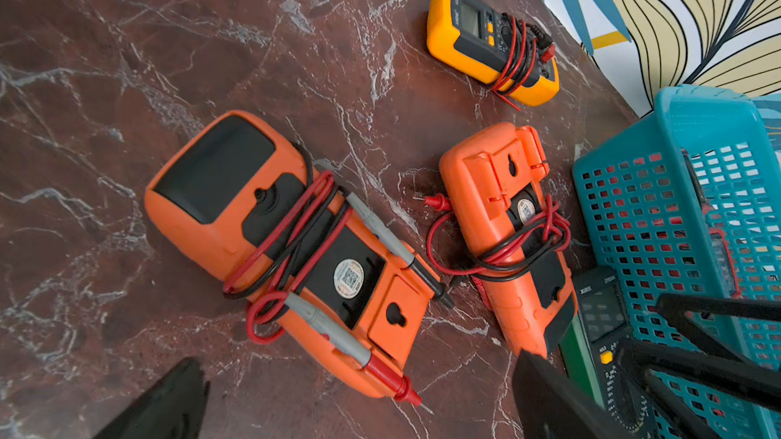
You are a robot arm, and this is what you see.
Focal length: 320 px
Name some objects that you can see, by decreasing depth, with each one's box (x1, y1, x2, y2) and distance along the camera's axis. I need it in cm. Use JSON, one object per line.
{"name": "orange multimeter", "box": [440, 123, 577, 357], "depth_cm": 22.4}
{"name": "orange multimeter", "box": [145, 111, 436, 399], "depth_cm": 15.9}

